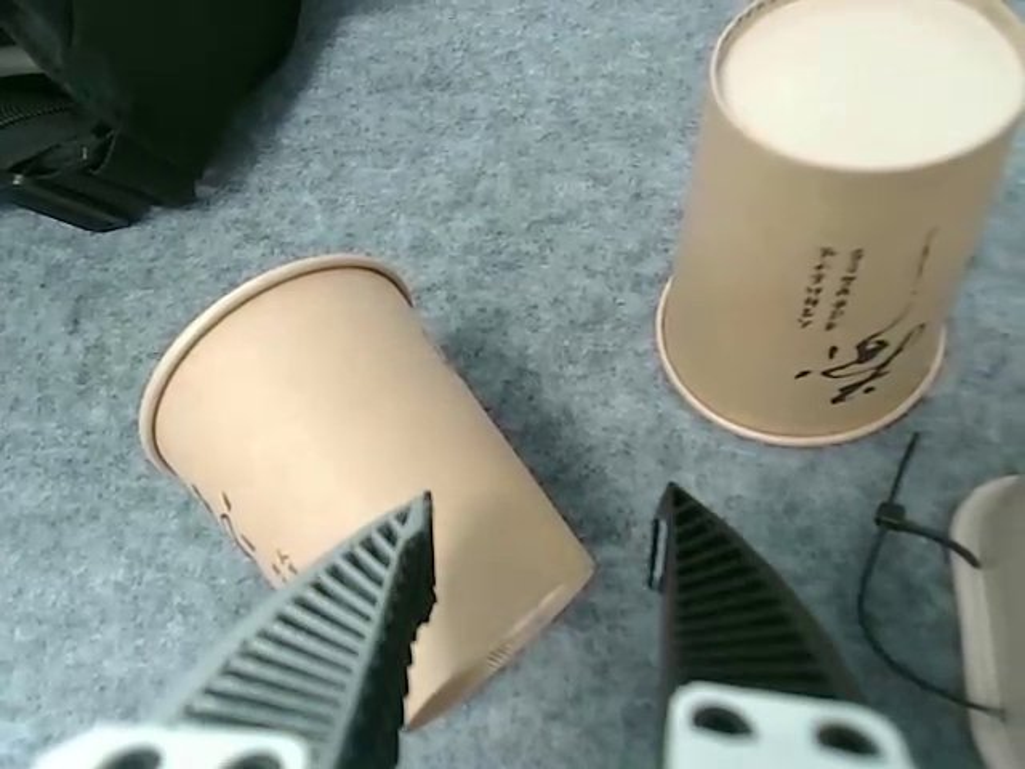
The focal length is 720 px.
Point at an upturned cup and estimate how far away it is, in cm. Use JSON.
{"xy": [833, 207], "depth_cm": 12.8}
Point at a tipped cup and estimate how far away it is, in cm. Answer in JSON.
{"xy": [322, 417], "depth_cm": 15.0}
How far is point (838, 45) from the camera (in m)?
0.135
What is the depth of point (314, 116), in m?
0.299
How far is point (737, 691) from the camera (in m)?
0.076
